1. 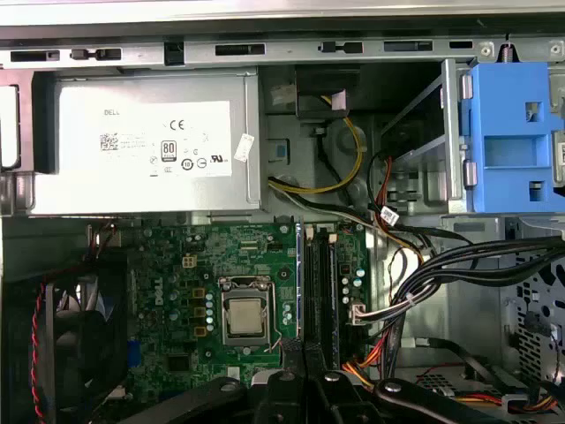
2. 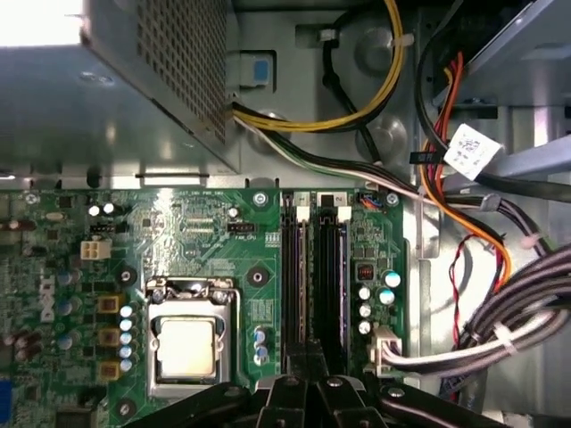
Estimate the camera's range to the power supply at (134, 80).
7.5 cm

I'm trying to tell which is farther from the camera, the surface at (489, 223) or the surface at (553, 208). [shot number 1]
the surface at (489, 223)

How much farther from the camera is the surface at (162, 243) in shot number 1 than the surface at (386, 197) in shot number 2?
14.5 cm

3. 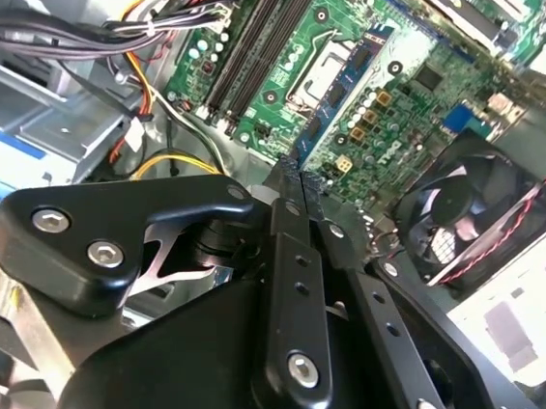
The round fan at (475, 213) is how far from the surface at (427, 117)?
12.0 cm

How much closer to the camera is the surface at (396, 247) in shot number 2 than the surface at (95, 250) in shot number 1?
8.9 cm

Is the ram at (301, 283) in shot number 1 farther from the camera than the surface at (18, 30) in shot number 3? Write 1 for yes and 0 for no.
1

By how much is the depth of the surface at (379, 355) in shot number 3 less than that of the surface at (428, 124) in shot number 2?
5.6 cm

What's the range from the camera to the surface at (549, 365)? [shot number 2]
20.2 cm

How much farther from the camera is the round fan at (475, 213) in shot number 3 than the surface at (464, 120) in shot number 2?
5.7 cm

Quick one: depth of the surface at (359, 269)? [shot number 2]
18.8 cm

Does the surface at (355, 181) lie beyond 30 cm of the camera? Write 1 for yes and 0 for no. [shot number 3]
1

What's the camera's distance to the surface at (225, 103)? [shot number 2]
16.9 cm

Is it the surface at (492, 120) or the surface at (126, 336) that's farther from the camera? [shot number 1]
the surface at (126, 336)

